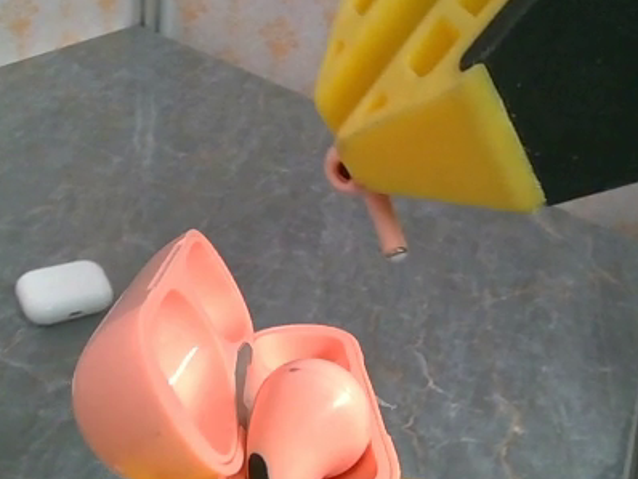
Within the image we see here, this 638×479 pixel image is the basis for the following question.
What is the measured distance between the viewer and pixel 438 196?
5.06 inches

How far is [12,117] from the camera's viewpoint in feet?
2.010

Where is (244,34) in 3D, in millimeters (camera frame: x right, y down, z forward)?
(-99, -270, 852)

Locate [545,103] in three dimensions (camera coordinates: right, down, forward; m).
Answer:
(0.038, -0.023, 0.108)

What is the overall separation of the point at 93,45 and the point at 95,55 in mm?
28

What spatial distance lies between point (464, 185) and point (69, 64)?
70.6 cm

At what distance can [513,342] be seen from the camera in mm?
504

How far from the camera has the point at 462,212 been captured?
2.115 feet

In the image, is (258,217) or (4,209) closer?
(4,209)

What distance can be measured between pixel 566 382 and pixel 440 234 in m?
0.184

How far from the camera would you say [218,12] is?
854 mm

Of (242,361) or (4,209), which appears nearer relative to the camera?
(242,361)

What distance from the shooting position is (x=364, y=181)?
135mm

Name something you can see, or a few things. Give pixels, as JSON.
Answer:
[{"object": "held earbud", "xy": [374, 212]}]

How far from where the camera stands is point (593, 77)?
4.20 inches

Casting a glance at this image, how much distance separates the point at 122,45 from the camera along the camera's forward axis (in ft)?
2.608

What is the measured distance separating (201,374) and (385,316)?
0.426m

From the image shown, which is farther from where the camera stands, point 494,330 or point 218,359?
point 494,330
